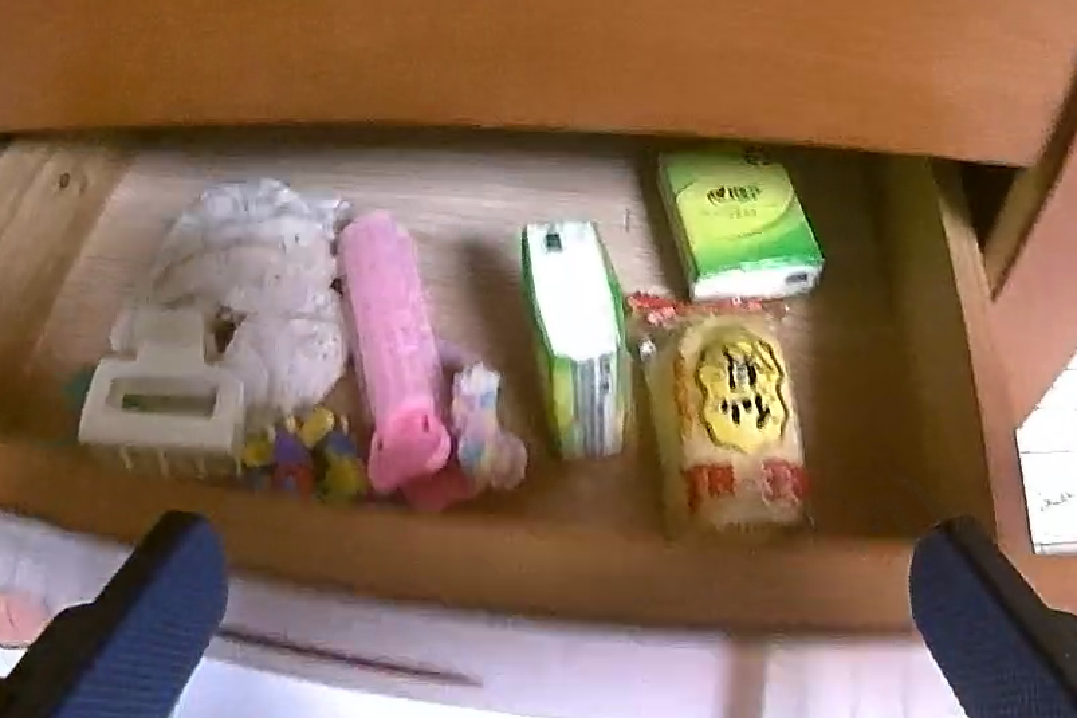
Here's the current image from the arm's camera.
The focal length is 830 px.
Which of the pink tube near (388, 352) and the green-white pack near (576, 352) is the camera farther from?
The pink tube.
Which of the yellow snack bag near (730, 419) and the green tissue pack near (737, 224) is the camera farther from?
The green tissue pack.
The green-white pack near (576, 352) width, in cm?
About 2.2 cm.
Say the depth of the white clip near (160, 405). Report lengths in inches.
About 9.3 in.
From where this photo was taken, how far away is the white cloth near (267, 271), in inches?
About 10.3 in.
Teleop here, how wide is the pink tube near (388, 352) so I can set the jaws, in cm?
About 2.7 cm.
